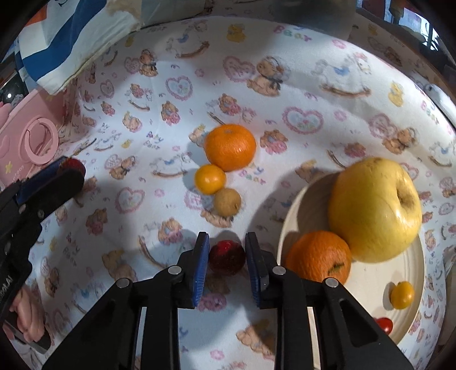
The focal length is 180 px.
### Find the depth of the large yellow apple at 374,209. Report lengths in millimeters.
81 mm

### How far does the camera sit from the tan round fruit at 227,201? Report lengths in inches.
5.5 in

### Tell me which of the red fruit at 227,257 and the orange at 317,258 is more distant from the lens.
The red fruit

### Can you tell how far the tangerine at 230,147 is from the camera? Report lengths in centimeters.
15.2 cm

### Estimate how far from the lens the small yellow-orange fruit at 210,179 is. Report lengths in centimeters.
14.8 cm

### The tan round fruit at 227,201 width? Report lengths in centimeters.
2.3 cm

